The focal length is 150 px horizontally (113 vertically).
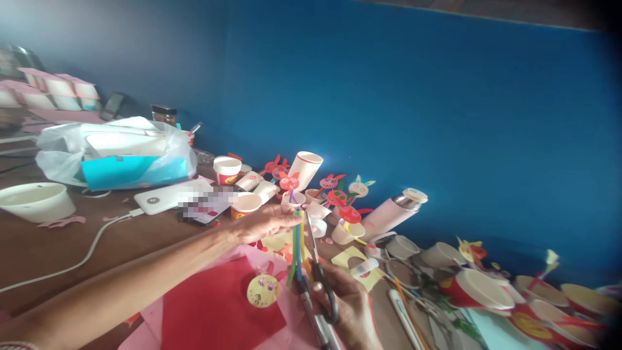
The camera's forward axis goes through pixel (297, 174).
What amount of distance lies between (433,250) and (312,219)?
17.20 inches

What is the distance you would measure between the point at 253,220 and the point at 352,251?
0.33 meters

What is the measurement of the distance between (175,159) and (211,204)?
184mm

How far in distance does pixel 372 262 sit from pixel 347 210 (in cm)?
13.6

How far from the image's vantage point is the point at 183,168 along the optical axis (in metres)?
0.43

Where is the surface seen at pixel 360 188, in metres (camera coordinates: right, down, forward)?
(0.176, 0.052, 0.427)

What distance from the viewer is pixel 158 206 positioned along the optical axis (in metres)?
0.34

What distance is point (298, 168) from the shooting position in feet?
1.34

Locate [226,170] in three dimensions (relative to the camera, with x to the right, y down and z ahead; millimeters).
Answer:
(-212, -19, 452)

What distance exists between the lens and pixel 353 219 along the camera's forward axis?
0.36m

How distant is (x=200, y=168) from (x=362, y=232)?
23.14 inches

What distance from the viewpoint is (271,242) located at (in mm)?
362

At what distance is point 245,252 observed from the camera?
322 mm

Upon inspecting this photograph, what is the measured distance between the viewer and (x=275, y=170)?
48.5 cm

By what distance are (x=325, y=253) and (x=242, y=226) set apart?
268mm

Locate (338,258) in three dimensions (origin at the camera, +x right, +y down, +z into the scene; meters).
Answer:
(0.097, 0.270, 0.368)

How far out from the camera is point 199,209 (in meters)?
0.36

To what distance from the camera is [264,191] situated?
0.44 meters
